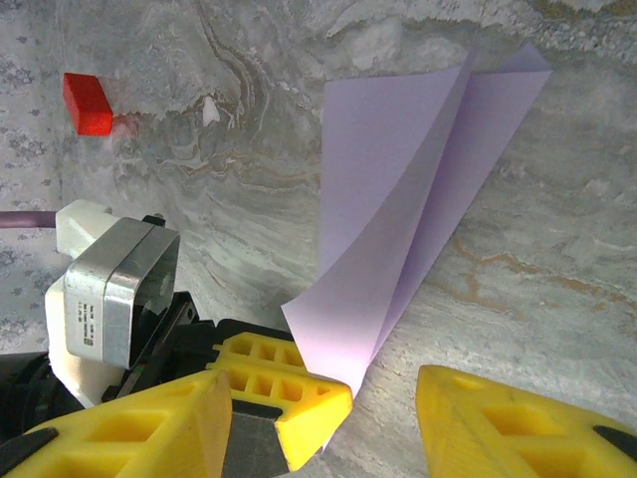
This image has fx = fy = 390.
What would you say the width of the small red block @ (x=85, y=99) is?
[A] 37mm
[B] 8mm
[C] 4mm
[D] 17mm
A
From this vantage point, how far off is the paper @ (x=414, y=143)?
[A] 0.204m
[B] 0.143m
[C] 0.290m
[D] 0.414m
B
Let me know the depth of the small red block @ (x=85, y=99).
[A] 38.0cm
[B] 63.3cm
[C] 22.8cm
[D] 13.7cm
A
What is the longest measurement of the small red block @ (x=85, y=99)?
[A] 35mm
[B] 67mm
B
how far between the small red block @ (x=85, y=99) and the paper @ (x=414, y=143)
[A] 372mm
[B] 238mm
A
